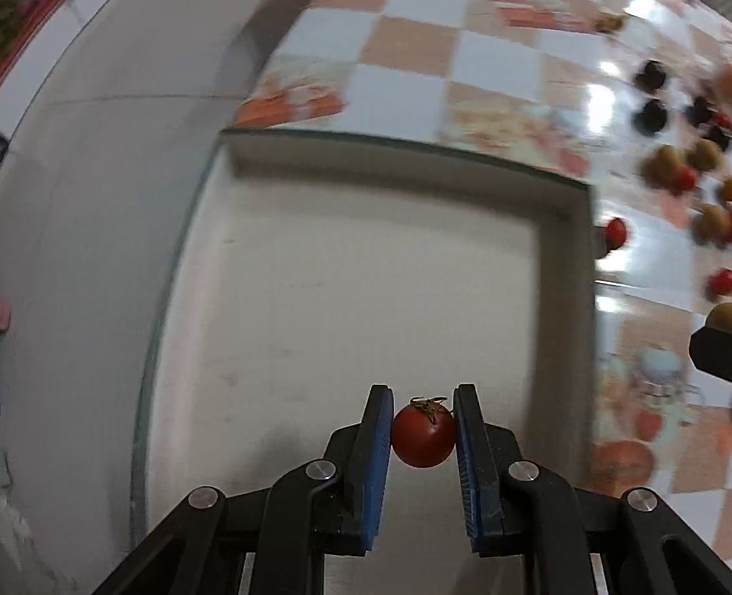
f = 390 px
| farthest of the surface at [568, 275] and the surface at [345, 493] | surface at [568, 275] |
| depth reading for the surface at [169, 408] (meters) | 0.179 |
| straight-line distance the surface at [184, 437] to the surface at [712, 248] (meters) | 0.374 |
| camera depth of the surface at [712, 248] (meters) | 0.200 |
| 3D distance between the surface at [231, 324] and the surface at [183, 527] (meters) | 0.149 |
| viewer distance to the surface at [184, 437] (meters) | 0.187 |
